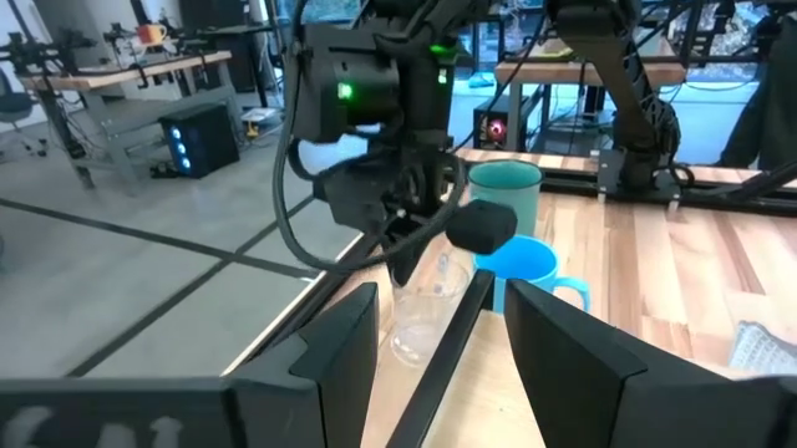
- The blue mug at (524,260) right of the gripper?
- Yes
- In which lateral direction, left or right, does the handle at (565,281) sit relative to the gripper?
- The answer is right.
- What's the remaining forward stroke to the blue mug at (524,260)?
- Approximately 31.2 cm.
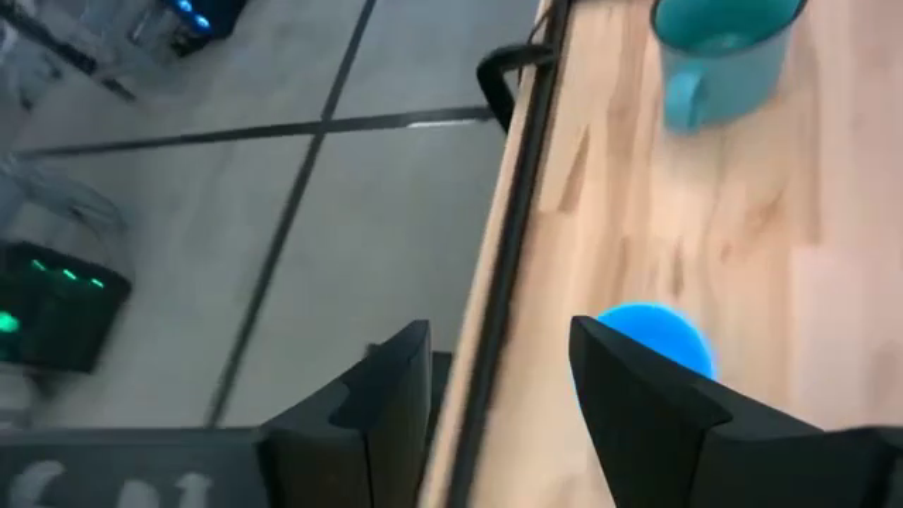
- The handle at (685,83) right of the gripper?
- Yes
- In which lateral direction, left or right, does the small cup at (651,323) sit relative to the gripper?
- The answer is right.
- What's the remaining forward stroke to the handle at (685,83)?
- Approximately 30.9 cm.
